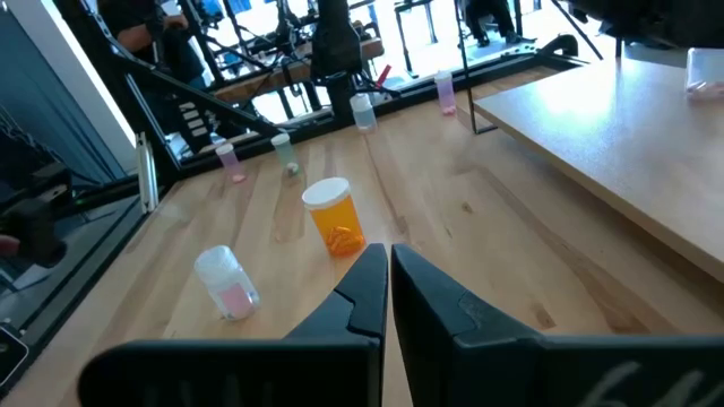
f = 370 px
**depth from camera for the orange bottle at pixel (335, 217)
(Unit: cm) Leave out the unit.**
33.6

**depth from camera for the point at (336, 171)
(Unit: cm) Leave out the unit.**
53.1

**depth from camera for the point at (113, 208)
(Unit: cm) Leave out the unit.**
66.6

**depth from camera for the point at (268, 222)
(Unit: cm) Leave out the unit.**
46.0

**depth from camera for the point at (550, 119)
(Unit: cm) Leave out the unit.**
37.8

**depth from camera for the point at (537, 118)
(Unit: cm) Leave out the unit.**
38.9

